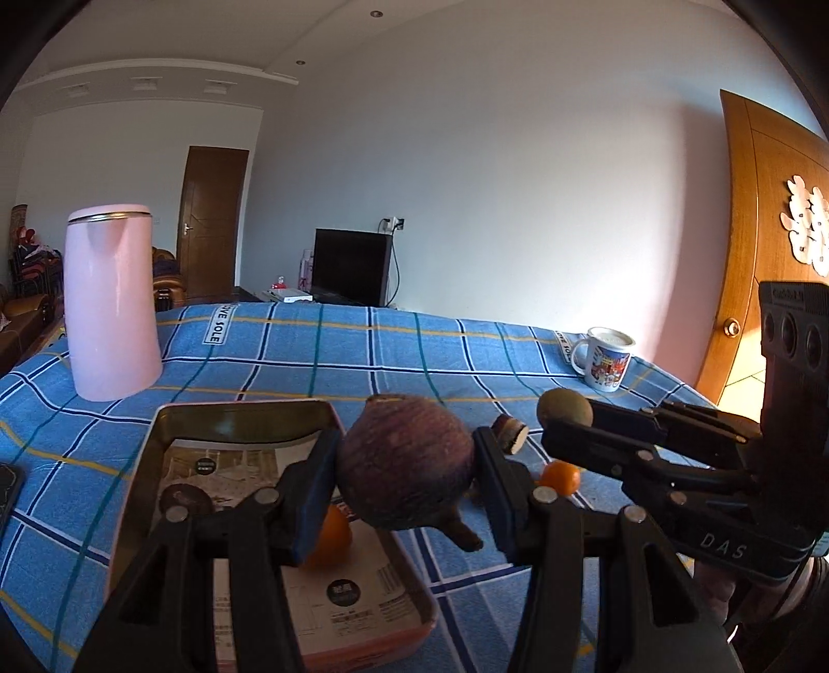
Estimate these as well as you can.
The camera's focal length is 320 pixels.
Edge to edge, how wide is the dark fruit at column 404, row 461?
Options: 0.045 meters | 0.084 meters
0.045 meters
